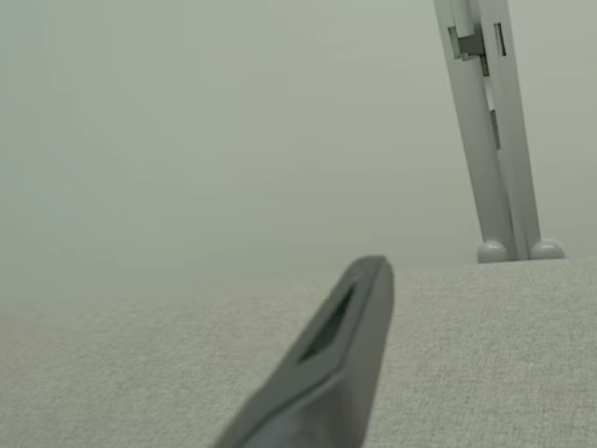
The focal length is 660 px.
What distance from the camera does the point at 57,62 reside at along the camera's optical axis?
3.066 ft

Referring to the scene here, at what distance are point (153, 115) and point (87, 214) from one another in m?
0.20

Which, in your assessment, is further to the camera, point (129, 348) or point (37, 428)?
point (129, 348)

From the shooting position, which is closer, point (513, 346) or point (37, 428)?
point (513, 346)

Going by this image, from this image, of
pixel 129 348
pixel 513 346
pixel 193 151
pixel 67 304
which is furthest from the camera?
pixel 193 151

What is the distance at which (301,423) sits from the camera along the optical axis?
0.272 ft

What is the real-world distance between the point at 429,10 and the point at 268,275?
1.386 feet

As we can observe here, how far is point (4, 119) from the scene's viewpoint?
1010 mm

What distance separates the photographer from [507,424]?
0.975 ft

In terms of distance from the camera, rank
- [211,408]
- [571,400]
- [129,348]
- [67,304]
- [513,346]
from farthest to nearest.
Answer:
1. [67,304]
2. [129,348]
3. [211,408]
4. [513,346]
5. [571,400]

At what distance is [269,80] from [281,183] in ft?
0.43

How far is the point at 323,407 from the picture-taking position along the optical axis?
0.09 m

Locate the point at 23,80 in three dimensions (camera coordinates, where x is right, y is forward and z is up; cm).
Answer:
(-33.8, 96.9, 18.3)

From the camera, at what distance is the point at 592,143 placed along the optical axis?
665 millimetres

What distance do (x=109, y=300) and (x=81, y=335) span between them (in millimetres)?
65

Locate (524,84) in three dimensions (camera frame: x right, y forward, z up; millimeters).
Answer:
(236, 675, 151)

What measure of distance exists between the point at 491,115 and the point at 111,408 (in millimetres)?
487

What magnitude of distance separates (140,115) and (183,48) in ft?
0.38

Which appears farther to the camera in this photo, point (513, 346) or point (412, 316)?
point (412, 316)

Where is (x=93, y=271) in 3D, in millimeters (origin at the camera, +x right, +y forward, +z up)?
(-281, 1069, -68)

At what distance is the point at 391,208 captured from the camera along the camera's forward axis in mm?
823

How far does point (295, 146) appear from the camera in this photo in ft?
2.76

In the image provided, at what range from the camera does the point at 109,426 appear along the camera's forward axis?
411 millimetres
